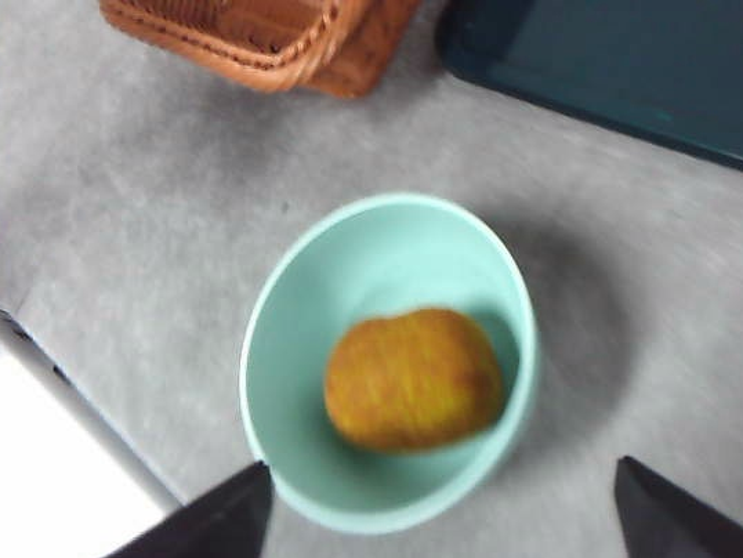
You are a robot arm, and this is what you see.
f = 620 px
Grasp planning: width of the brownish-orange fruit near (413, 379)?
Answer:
6.9 centimeters
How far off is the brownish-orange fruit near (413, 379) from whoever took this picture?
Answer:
22.5 centimeters
